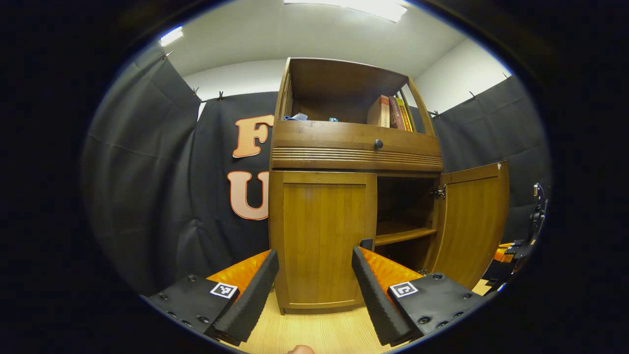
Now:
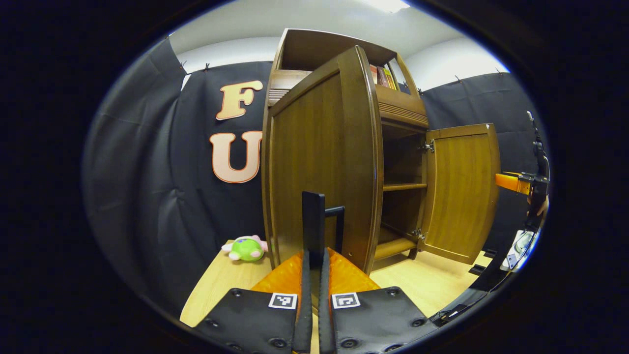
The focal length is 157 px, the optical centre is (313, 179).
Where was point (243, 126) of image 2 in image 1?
[259, 166]
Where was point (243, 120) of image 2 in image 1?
[259, 159]
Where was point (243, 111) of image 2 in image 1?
[258, 149]
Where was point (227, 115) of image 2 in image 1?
[243, 153]
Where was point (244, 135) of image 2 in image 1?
[260, 175]
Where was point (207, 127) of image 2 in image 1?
[225, 162]
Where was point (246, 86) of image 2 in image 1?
[260, 121]
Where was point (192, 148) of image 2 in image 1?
[211, 182]
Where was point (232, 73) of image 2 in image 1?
[246, 104]
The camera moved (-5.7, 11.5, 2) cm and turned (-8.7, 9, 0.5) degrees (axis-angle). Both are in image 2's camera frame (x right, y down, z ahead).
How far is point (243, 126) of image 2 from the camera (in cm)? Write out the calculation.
Match in image 1: (259, 166)
Lens distortion: too large to triangulate
Depth ≈ 75.0 cm
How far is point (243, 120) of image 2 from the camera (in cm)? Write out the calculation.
Match in image 1: (259, 159)
Lens distortion: too large to triangulate
Depth ≈ 74.9 cm
